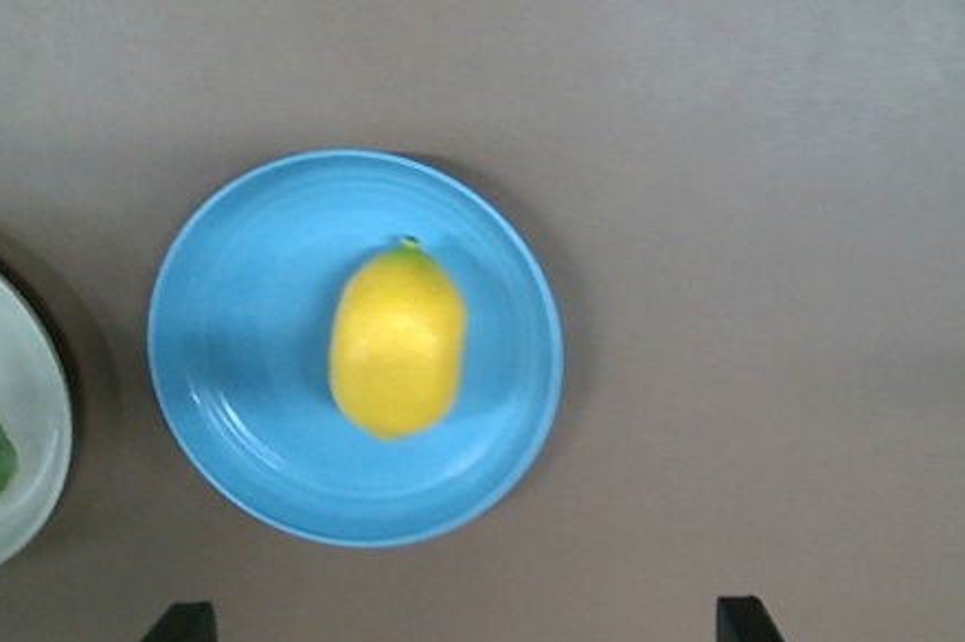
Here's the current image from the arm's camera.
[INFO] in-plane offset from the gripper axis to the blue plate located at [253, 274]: Left: 11.9 centimetres, up: 4.3 centimetres
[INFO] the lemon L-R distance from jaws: Left: 4.1 centimetres
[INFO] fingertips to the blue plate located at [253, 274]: 28.8 centimetres
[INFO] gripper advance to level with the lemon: 20.5 centimetres
